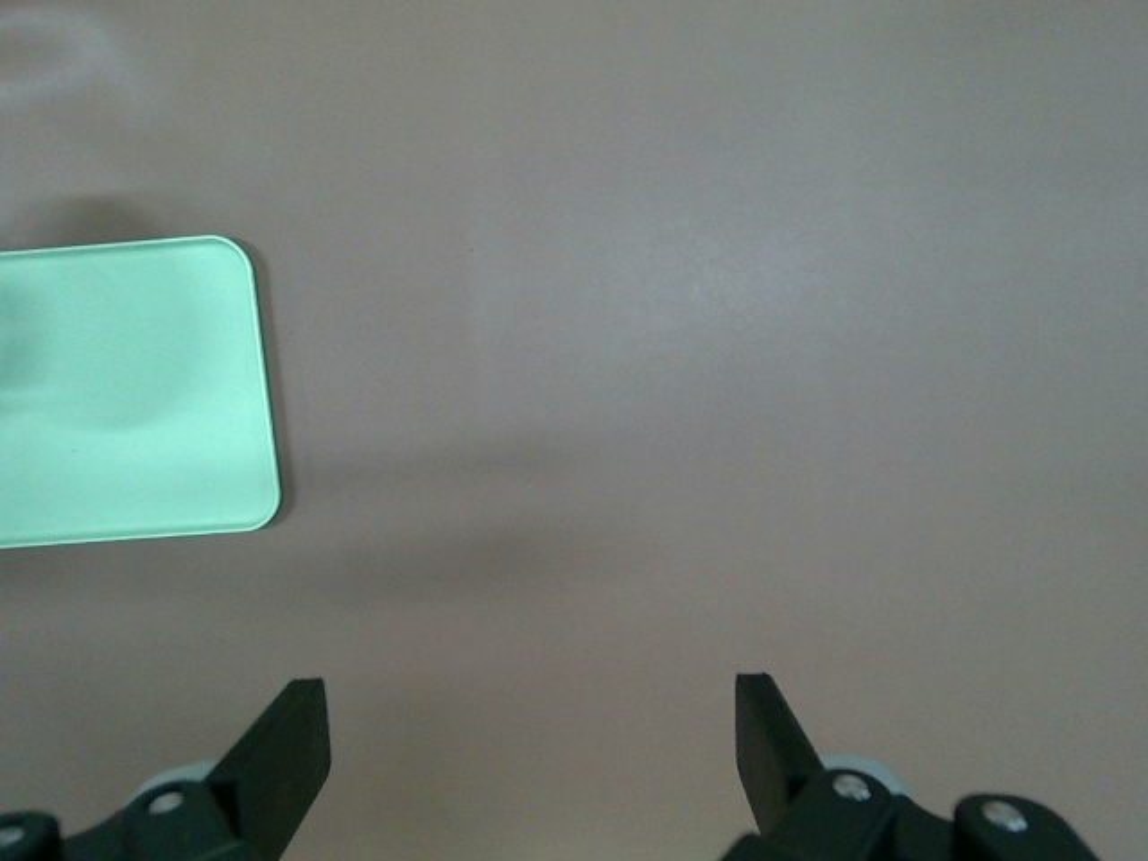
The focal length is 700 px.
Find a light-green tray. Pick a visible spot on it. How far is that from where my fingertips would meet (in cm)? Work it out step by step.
Where the fingertips would meet: at (532, 686), depth ≈ 16.4 cm
Light-green tray: at (137, 434), depth ≈ 63.1 cm
Forward = object depth − fingertip depth = 63.1 − 16.4 = 46.7 cm
Right of the fingertips ≈ -39.3 cm
Down from the fingertips ≈ -5.8 cm
Distance = √(forward² + right² + down²) = √(46.7² + (-39.3)² + (-5.8)²) = 61.3 cm
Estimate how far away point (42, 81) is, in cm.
60.3
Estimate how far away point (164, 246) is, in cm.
61.3
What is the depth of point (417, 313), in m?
0.621
